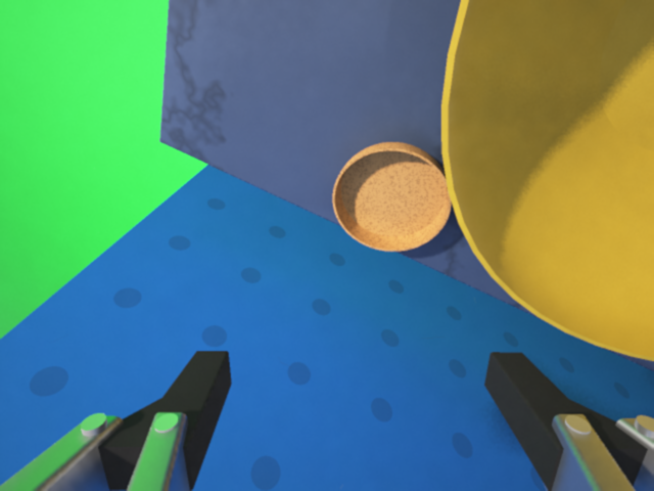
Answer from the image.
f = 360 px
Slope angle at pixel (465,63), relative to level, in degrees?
62 degrees
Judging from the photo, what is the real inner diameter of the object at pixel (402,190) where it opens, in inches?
2.3 inches
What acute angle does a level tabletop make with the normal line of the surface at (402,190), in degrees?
90 degrees
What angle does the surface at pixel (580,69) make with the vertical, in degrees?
63 degrees
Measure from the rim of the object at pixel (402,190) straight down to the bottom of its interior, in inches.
0.4 inches
